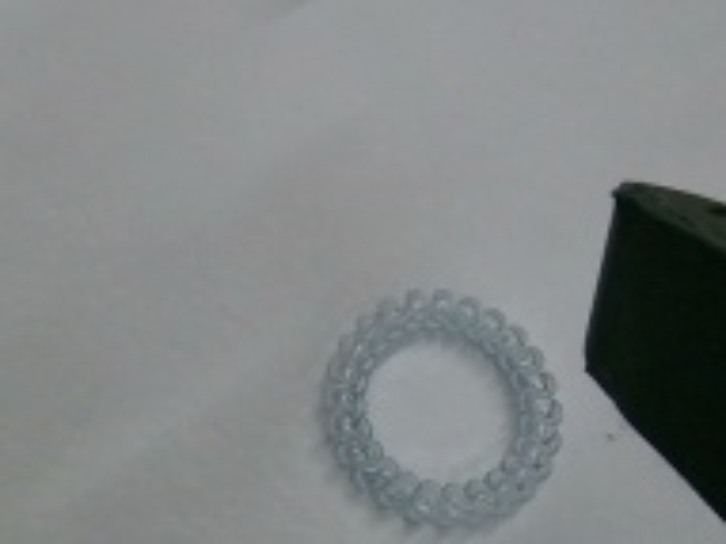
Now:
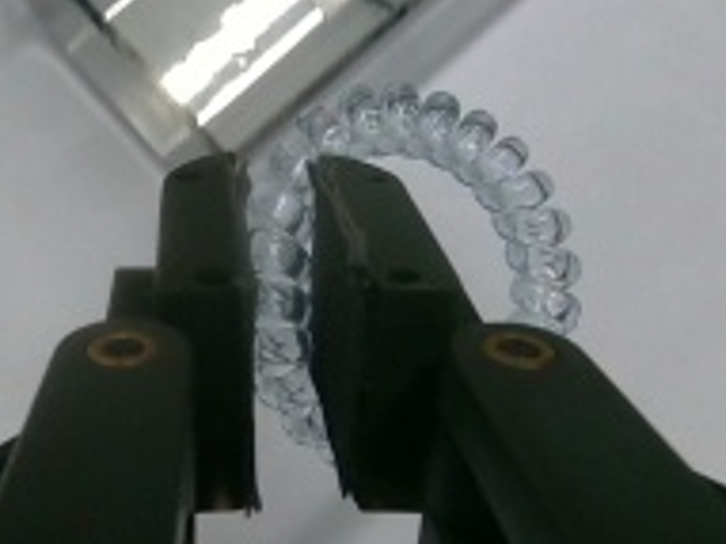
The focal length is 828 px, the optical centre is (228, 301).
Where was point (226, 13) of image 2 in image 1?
out of view
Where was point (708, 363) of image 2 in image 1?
out of view
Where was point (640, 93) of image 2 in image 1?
out of view
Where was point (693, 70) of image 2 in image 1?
out of view
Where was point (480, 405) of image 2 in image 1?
on the gripper
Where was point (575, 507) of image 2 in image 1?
on the gripper
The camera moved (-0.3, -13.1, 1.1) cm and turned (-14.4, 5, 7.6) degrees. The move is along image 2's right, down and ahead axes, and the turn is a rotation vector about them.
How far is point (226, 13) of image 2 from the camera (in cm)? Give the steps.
Match in image 1: out of view, so can't triangulate
Depth: about 18.5 cm
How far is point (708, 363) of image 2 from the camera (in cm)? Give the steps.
Match in image 1: out of view, so can't triangulate
Depth: about 19.1 cm
